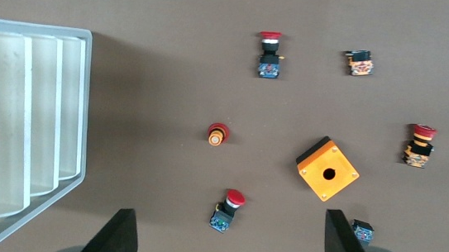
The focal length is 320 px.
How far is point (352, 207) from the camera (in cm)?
62.3
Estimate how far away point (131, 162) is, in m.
0.612
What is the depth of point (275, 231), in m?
0.635
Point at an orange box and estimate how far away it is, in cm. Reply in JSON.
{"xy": [327, 168], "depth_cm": 54.3}
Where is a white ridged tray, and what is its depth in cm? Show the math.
Position in the image: (36, 124)
Opposite edges: (41, 25), (41, 211)
Size in pixels = 211 − 25 = 186 px
Actual size ≈ 28.3 cm
Depth = focal length × actual size / size in pixels = 320 × 28.3 / 186 = 48.7 cm
